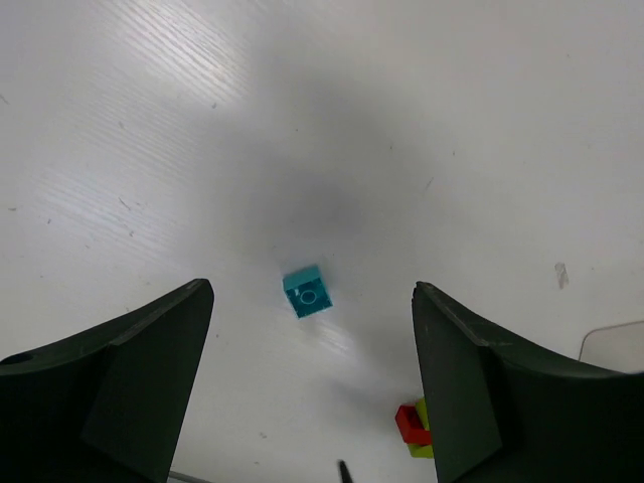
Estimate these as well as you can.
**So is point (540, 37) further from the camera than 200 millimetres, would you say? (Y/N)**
Y

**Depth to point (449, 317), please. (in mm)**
103 millimetres

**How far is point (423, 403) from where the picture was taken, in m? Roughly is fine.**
0.41 metres

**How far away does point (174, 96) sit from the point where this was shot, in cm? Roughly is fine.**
27 centimetres

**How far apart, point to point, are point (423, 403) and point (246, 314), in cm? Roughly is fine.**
21 centimetres

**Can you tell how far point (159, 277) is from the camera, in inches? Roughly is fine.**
13 inches

